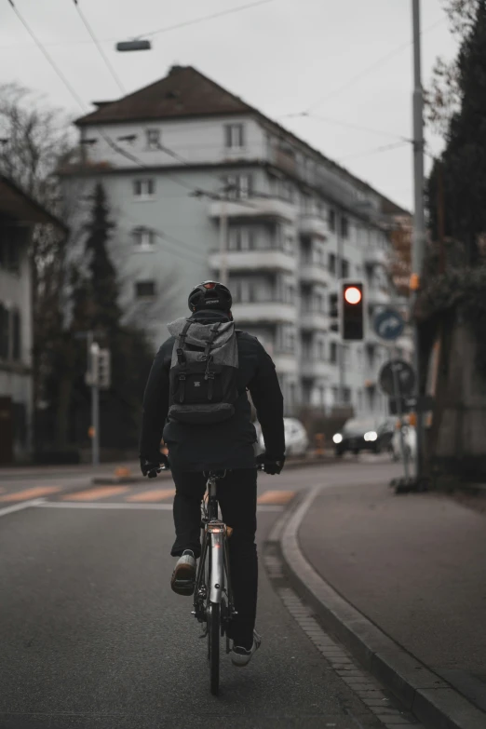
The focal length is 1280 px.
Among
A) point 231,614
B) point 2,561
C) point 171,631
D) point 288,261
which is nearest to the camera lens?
point 231,614

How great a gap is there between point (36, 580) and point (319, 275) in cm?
6627

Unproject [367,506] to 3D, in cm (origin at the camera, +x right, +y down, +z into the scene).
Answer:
(172, 196, 1780)

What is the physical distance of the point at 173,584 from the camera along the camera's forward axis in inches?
243

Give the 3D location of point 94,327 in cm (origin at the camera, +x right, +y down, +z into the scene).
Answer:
(-562, -141, 4853)

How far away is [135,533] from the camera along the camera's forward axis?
14.6 meters

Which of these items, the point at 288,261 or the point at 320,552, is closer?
the point at 320,552

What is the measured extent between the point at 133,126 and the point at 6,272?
29264mm

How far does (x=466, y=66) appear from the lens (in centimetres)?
1157

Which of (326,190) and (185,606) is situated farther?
(326,190)

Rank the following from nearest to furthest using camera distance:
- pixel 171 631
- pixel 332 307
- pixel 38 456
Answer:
pixel 171 631, pixel 332 307, pixel 38 456

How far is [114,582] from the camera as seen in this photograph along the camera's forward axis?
10219 millimetres

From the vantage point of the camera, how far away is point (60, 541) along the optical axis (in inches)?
529

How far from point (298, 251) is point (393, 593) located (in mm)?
66887

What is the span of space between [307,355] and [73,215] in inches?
1084

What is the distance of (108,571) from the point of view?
36.0 ft

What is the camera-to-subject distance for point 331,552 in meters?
11.9

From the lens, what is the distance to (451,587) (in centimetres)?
912

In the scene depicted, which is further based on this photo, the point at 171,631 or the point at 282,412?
the point at 171,631

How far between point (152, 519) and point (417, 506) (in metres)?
3.57

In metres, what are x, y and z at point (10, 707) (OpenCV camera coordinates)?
(-1.04, 1.53, 5.75)

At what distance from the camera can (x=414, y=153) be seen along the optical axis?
786 inches

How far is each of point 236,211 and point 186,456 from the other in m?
63.5
